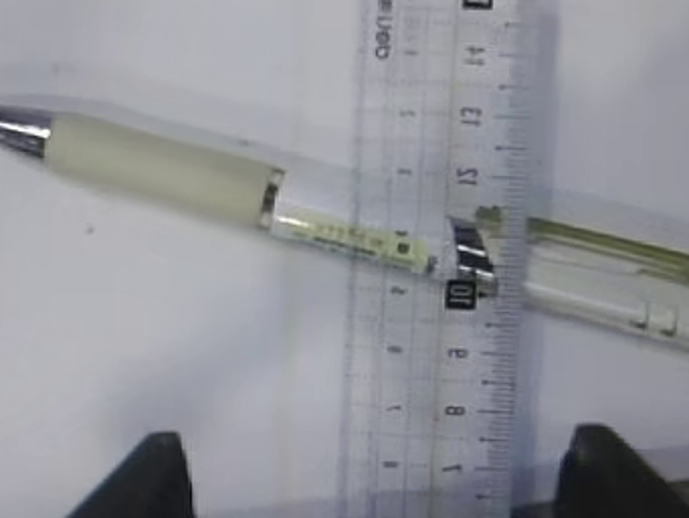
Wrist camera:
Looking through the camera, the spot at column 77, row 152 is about 17 cm away.
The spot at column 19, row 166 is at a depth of 18 cm.
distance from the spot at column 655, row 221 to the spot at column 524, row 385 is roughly 4 cm
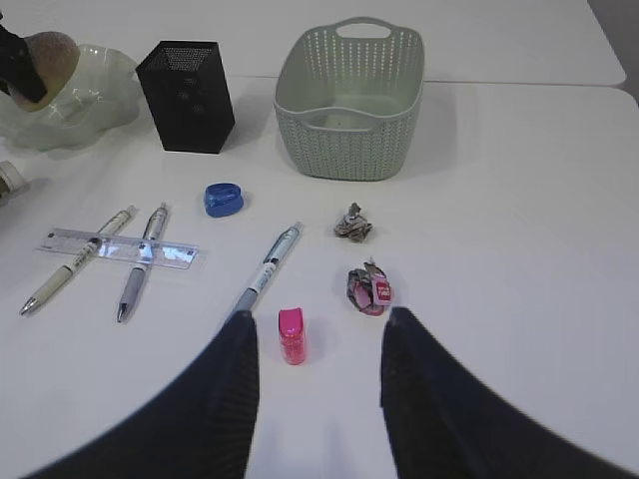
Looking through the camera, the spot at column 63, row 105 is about 66 cm away.
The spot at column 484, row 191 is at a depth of 52 cm.
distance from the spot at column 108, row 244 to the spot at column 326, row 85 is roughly 35 cm
